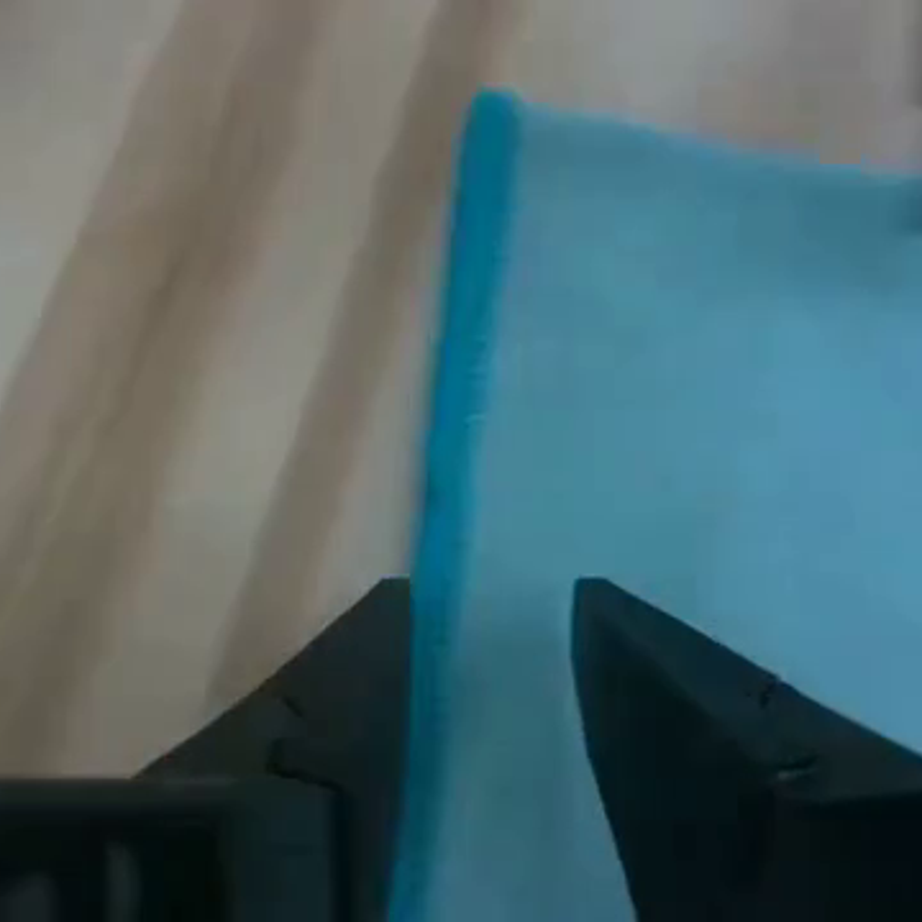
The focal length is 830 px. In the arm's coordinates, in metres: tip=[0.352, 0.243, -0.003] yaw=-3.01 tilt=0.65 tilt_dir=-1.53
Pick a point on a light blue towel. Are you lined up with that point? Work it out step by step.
Light blue towel: pixel (828, 421)
Going straight down, the gripper lands at: (481, 617)
Error right in the picture ≈ 0.057 m
Error up in the picture ≈ 0.032 m
Picture right, in the arm's axes = (cos(yaw), sin(yaw)) = (cos(-3.01), sin(-3.01)) = (-0.991, -0.131)
Picture up, in the arm's axes = (-sin(yaw), cos(yaw)) = (0.131, -0.991)
Move = error right · picture right + error up · picture up = 0.057 · (-0.991, -0.131) + 0.032 · (0.131, -0.991) = (-0.052, -0.039) m
New position = tip + move = (0.352, 0.243) + (-0.052, -0.039) = (0.300, 0.204) m
Distance to move = √((-0.052)² + (-0.039)²) = 0.065 m
Lined up (within 0.02 m)? 0.065 ≥ 0.02, so no
